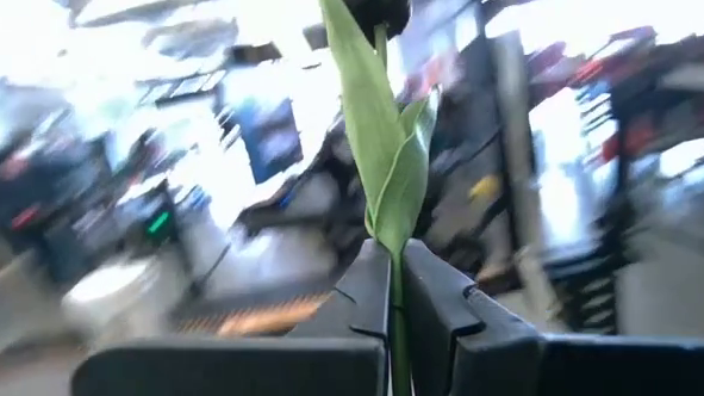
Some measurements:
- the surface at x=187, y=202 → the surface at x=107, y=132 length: 3.1 feet.
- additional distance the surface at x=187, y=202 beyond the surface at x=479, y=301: 11.8 feet.
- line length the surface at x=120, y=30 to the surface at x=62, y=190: 5.3 feet.
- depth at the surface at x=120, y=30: 11.0 feet.
